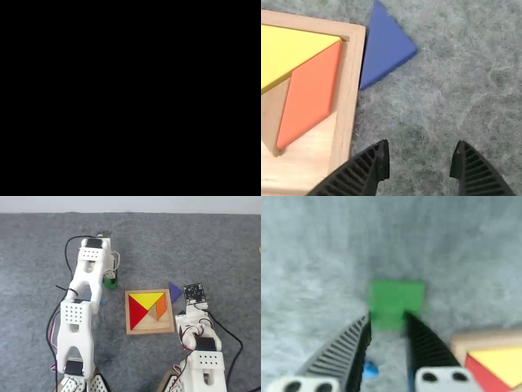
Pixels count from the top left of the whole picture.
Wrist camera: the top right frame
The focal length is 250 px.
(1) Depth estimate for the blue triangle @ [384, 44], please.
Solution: 17.2cm.
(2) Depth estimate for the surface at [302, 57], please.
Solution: 16.3cm.
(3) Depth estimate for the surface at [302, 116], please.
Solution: 15.3cm.
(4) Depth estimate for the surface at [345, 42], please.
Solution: 17.1cm.
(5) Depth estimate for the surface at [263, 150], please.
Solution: 15.2cm.
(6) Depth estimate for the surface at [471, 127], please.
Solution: 16.9cm.
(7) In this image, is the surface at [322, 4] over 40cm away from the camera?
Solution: No.
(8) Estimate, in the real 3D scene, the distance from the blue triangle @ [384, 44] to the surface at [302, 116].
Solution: 7.0cm.
